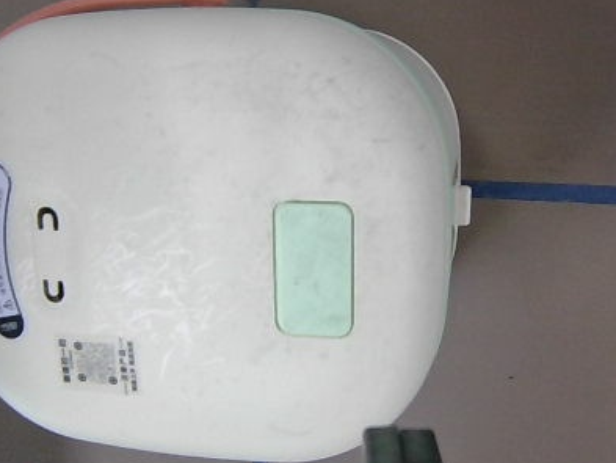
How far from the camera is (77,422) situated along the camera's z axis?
10.78 inches

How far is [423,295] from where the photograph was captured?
0.822 feet

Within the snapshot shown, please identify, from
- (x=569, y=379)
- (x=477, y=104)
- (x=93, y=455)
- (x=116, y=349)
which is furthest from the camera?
(x=93, y=455)

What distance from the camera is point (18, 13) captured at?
16.60 inches

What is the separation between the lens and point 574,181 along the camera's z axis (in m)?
0.379

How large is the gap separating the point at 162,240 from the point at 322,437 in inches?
3.51

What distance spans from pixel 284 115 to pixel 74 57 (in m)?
0.077

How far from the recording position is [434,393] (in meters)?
0.425

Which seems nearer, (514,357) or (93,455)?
(514,357)

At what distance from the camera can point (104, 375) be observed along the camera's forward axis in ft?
0.866

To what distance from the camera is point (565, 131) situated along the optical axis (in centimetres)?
37.4

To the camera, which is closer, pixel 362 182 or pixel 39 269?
pixel 362 182

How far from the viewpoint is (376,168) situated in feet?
0.776

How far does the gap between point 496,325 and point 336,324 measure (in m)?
0.188

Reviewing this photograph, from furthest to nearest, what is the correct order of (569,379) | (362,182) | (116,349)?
(569,379)
(116,349)
(362,182)

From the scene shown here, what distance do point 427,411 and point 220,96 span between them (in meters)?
0.262

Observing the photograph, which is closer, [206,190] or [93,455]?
[206,190]

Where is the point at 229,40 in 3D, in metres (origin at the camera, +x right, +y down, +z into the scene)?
(-0.026, -0.064, 0.241)

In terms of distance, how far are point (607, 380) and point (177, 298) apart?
0.872ft

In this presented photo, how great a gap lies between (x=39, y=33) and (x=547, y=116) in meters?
0.249

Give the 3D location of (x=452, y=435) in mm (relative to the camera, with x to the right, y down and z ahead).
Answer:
(85, 121, 429)

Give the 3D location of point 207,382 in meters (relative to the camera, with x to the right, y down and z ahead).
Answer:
(-0.035, 0.052, 0.257)

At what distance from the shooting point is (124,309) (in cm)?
25.7
